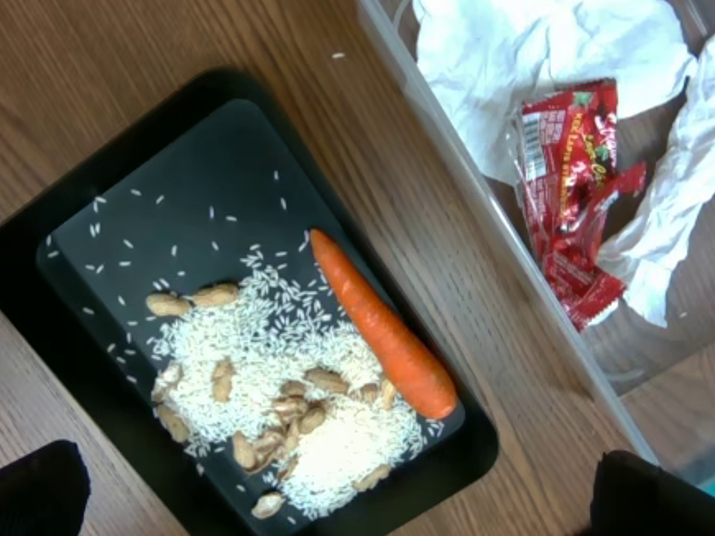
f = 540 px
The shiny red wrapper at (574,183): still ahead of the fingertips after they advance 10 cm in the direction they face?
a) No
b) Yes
b)
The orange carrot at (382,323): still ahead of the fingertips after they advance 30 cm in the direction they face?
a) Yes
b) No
b)
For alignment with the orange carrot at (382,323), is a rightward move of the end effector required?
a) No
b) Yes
b)
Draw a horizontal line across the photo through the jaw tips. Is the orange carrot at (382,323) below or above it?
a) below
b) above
b)
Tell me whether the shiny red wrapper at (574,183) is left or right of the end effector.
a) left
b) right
b)
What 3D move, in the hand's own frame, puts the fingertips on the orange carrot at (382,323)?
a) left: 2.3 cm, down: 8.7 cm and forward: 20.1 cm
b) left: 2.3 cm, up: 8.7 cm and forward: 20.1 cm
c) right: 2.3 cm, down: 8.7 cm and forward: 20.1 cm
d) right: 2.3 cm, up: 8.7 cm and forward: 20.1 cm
c)
